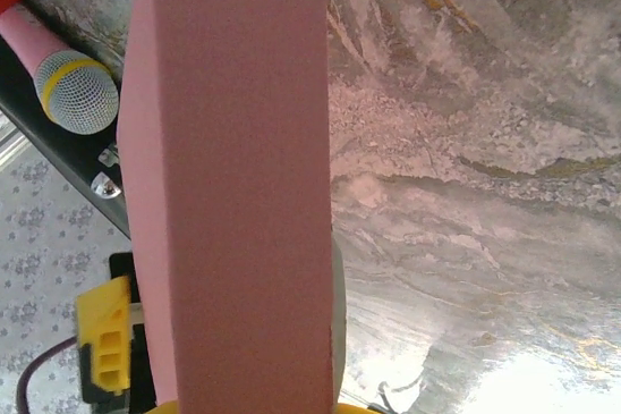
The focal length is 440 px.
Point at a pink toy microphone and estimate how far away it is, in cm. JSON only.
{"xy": [75, 87], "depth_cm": 28.7}
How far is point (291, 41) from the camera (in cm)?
6.3
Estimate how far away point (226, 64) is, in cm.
6.2
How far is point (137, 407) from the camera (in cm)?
27.0
